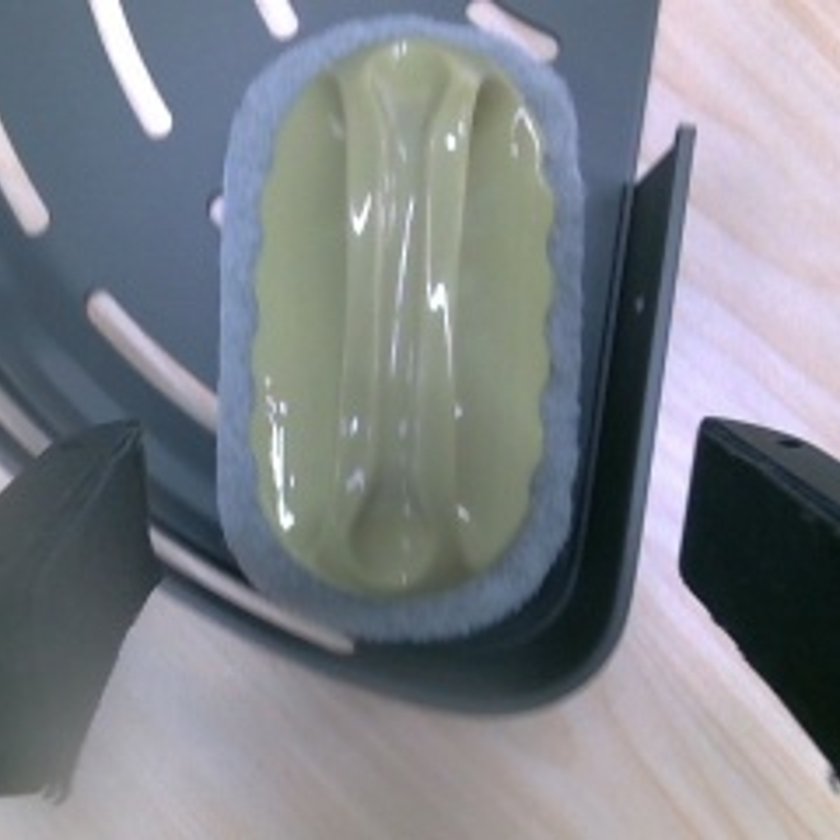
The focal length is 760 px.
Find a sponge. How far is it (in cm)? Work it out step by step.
Pixel: (404, 183)
Opposite edges: (223, 327), (580, 333)
Span in the image = √((580 - 223)² + (333 - 327)²) = 357 px
Actual span ≈ 7.5 cm
Distance from the camera = focal length × actual span / span in the image = 760 × 7.5 / 357 = 16.0 cm
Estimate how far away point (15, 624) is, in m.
0.065
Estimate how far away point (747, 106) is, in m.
0.184
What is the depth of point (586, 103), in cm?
18.7
